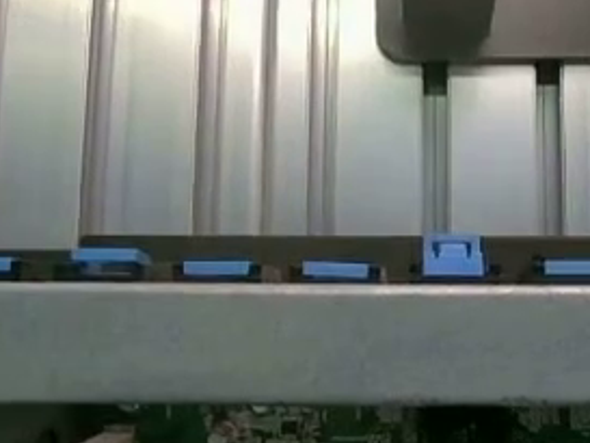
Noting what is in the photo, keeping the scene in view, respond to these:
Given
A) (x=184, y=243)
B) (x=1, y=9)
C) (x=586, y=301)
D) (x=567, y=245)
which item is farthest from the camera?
(x=1, y=9)

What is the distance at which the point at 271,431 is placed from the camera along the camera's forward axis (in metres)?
0.274

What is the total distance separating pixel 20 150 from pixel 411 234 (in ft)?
0.461

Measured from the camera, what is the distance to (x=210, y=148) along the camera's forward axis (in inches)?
11.96

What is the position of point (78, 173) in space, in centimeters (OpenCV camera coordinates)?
(-7.4, -1.7, 31.0)

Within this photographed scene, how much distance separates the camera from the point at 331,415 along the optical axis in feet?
0.889

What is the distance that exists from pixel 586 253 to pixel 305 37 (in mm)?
123

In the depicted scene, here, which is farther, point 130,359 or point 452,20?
point 452,20

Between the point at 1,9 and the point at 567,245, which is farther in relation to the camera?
the point at 1,9

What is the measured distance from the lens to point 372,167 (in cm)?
29.5

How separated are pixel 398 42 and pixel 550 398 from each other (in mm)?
196

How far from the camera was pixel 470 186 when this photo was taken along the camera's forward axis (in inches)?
11.37

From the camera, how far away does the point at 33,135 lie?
1.029 ft

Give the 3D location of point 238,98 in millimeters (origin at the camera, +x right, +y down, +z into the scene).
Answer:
(-19, -44, 304)

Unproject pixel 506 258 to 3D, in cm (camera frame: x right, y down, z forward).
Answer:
(6.9, 1.2, 27.1)

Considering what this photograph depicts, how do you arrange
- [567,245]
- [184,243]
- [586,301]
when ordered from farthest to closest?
1. [184,243]
2. [567,245]
3. [586,301]

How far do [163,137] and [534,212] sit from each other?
0.132m

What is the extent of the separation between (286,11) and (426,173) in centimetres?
7.7

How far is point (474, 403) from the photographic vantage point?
0.390 ft

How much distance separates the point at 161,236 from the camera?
11.60 inches

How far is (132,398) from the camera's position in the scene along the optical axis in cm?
12.7

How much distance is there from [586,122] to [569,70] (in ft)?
0.064

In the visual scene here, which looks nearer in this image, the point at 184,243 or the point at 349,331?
the point at 349,331
